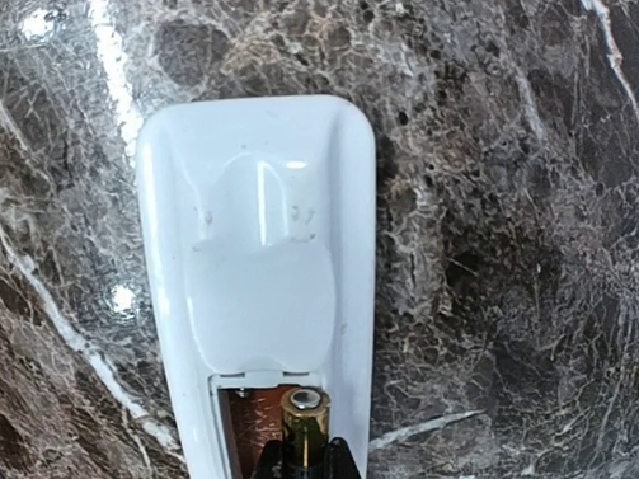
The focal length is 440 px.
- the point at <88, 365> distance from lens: 11 cm.
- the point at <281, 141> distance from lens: 8 cm.
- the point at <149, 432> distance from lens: 12 cm.
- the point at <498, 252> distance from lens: 11 cm.
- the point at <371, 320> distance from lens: 9 cm.
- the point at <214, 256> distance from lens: 8 cm.
